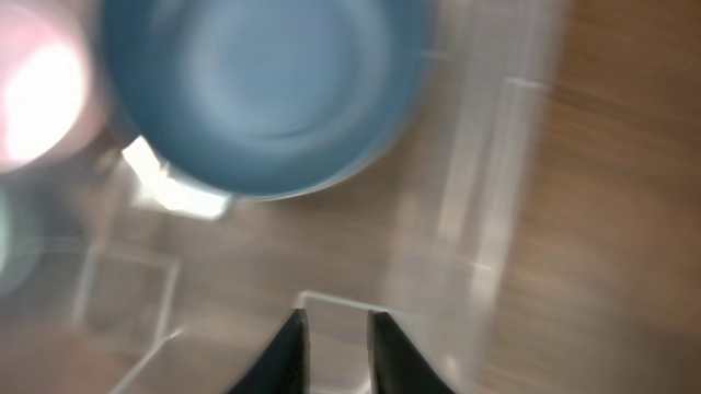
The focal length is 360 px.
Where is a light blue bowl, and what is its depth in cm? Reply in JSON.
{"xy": [266, 85], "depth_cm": 25.5}
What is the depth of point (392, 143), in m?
0.281
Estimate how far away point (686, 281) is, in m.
0.283
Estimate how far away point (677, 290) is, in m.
0.283
